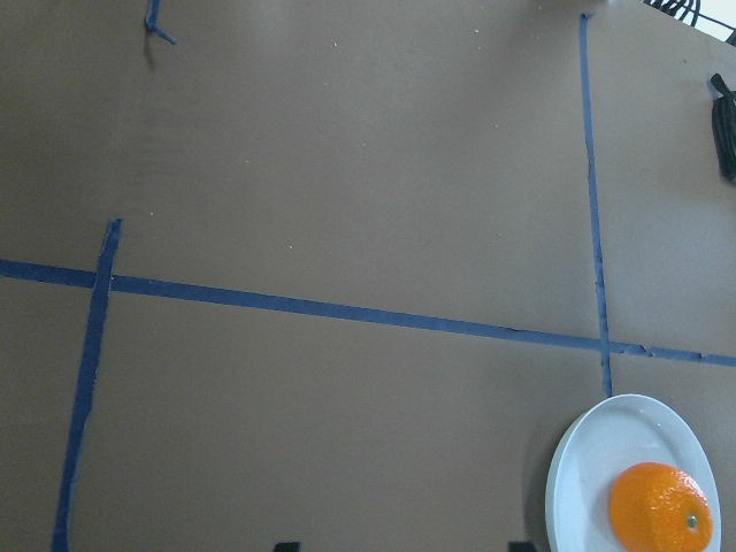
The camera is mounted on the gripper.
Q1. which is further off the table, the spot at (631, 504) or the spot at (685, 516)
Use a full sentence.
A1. Of the spot at (631, 504) and the spot at (685, 516), the spot at (685, 516) is higher.

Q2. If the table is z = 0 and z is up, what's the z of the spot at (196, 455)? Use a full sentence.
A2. Measured up from the table, the spot at (196, 455) is at 0.0cm.

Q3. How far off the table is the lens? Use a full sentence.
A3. The camera is 34.6cm above the table.

